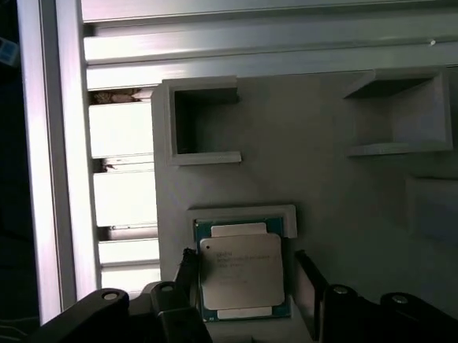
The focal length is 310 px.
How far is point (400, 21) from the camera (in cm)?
17.9
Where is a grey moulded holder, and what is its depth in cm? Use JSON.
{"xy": [187, 95], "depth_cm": 14.5}
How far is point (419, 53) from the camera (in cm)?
17.9
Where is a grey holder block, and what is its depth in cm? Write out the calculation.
Pixel: (400, 106)
Opposite edges: (354, 114), (449, 107)
Size in pixels = √((449 − 354)² + (114 − 107)²) = 95 px
Real size ≈ 4.7 cm
Distance = focal length × real size / size in pixels = 310 × 4.7 / 95 = 15.3 cm
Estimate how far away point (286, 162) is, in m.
0.17
